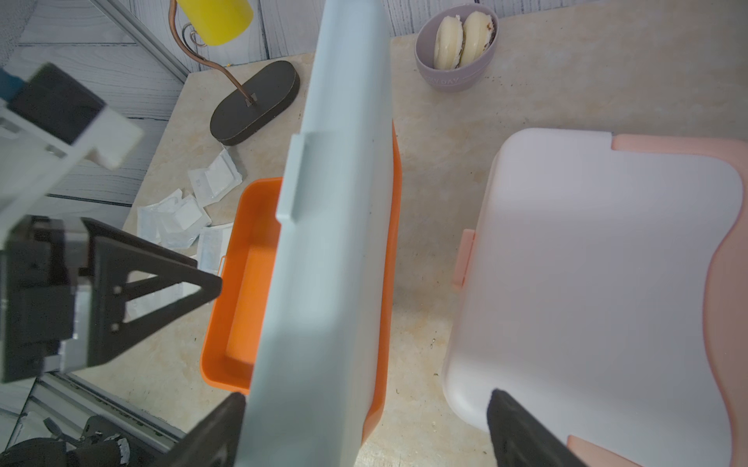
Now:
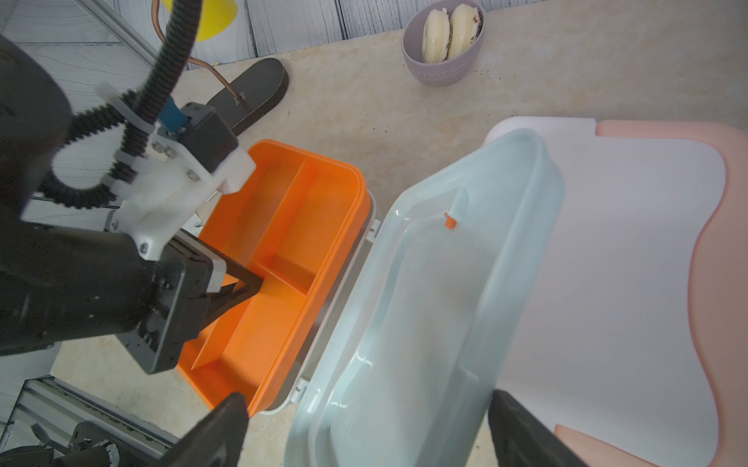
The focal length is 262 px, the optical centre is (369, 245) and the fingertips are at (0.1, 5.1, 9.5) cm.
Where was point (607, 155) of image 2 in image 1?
[623, 169]
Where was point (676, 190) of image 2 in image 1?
[692, 206]
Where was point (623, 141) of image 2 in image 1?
[639, 156]
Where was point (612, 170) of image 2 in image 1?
[628, 185]
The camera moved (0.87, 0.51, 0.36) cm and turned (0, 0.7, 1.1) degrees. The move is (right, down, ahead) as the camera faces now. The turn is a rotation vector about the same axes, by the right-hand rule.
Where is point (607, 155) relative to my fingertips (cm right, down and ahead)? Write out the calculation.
In image 1: (623, 169)
Lens distortion: small
Without the rotation = (623, 169) rotated by (0, -0.7, -1.1) degrees = (615, 165)
Disparity in y = 165 - 155 = 10 px
Pixels from centre = 165 - 245 = -80 px
Depth = (focal length * move down - pixels from centre * move ahead) / disparity = (262 * 0.51 - (-80) * 0.36) / 10 = (133.62 - (-28.8)) / 10 = 162.42 / 10 = 16.2 cm
Right of the camera ~ 14.7 cm
Down from the camera ~ -5.3 cm
Offset = (right, down, depth) - fingertips = (14.7, -5.3, 16.2) - (0.1, 5.1, 9.5) = (14.6, -10.4, 6.7) cm
Between the fingers? no
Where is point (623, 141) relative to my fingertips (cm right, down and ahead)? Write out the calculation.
In image 1: (639, 156)
Lens distortion: small, but non-square pixels can throw off triangulation
Depth ~ 16.7 cm
Right of the camera ~ 16.2 cm
Down from the camera ~ -6.2 cm
Offset = (right, down, depth) - fingertips = (16.2, -6.2, 16.7) - (0.1, 5.1, 9.5) = (16.1, -11.3, 7.2) cm
Between the fingers? no
